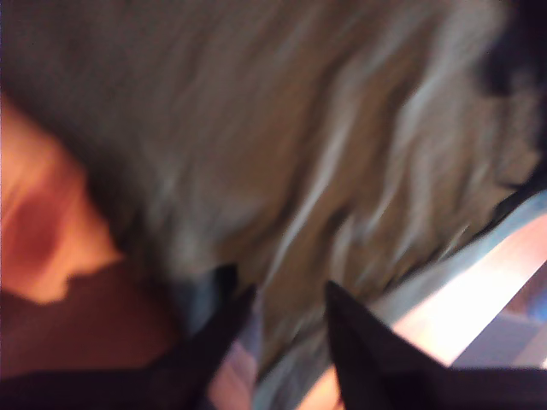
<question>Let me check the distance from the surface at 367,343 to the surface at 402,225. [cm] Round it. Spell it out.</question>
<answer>fourteen centimetres</answer>
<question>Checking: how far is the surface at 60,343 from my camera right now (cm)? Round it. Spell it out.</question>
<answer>fourteen centimetres</answer>
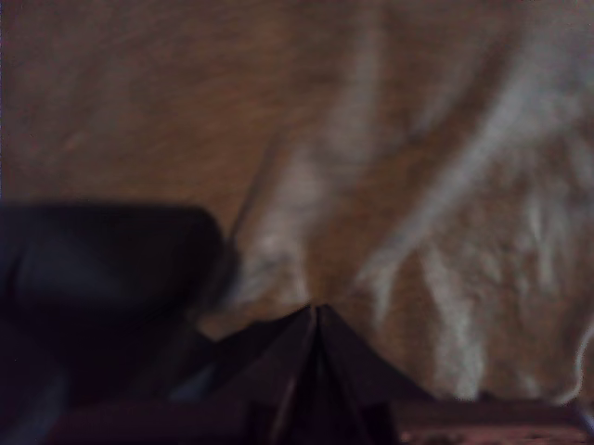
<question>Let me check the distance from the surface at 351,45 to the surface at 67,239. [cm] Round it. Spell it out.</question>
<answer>ten centimetres</answer>
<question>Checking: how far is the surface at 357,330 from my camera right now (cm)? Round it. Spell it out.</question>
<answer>thirteen centimetres</answer>
